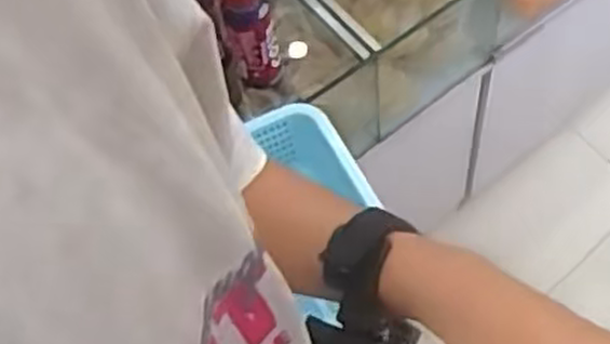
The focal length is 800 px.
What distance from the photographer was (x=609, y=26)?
69.18 inches

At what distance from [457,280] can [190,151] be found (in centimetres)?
14.3

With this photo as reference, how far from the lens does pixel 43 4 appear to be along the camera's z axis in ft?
0.86

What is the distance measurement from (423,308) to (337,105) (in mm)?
703

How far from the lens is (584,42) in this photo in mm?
1732

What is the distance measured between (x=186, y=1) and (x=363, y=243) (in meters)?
0.15

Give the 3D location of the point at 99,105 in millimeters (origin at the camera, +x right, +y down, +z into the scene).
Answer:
(-66, -23, 280)

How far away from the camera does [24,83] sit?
258 millimetres

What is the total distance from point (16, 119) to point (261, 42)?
69.7cm

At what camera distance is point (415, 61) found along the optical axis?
1.20 m

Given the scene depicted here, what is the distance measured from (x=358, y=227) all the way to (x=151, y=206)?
13.5 centimetres

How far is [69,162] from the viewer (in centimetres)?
27.2

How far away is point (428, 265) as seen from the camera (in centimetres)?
38.9

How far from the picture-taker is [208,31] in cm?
35.5

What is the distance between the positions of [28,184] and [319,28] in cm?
88.6

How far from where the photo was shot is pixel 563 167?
68.45 inches

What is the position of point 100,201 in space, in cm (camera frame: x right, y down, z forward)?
(-6.6, 0.9, 28.3)

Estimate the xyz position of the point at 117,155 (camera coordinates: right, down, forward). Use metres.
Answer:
(-0.062, -0.006, 0.289)
